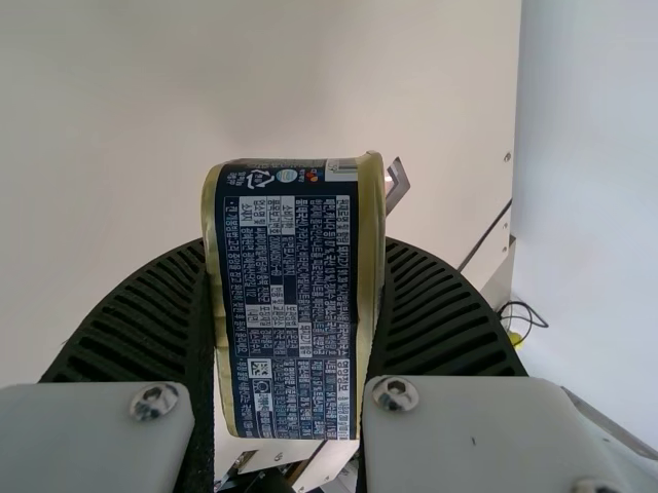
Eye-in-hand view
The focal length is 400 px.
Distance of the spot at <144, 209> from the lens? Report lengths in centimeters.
22 centimeters

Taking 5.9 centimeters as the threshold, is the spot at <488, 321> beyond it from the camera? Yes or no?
yes

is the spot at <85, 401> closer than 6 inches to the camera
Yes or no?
yes

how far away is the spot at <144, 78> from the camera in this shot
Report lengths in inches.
7 inches

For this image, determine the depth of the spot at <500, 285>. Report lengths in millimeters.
1137 millimeters

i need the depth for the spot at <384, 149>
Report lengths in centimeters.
36 centimeters

